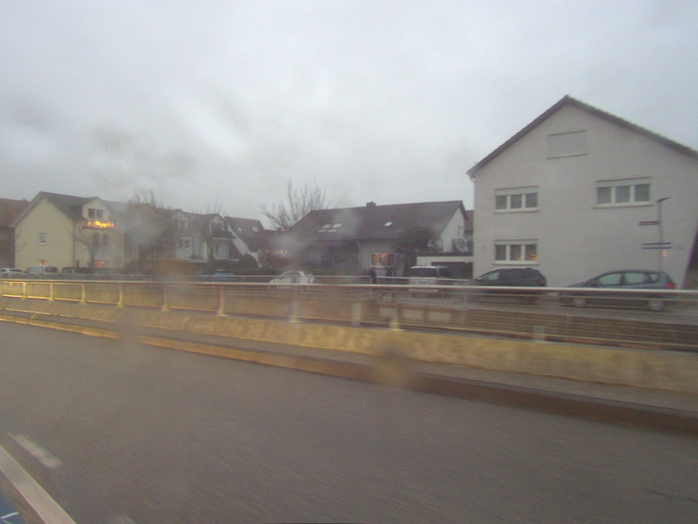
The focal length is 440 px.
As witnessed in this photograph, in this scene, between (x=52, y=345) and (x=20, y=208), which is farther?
(x=20, y=208)

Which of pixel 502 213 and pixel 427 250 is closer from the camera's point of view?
pixel 502 213

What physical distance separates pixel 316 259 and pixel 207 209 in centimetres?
1879

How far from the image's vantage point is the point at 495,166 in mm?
24750

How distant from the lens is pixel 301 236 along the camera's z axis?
21.1 m

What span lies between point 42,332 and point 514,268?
61.5ft

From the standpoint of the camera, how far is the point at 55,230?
44.5m

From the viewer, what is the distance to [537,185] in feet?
77.8

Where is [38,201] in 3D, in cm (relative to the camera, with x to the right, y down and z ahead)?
(-3394, -647, 4532)

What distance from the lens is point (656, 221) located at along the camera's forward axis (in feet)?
64.4

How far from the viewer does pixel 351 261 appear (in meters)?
39.2

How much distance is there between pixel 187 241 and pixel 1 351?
51107 mm

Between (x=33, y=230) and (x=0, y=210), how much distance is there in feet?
47.6

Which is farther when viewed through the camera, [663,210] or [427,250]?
[427,250]

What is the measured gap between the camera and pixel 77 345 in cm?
824

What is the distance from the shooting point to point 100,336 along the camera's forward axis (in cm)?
955

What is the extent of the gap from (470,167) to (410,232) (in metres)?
10.3

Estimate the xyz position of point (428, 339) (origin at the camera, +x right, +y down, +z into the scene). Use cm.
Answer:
(270, 255, 1510)

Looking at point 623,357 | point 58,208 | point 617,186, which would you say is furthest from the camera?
point 58,208

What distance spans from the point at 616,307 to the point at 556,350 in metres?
8.63

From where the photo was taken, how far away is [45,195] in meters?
45.0

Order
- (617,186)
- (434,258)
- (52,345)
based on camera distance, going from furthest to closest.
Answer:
(434,258) > (617,186) > (52,345)

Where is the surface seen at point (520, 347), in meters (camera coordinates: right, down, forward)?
(5.14, 2.50, 13.52)
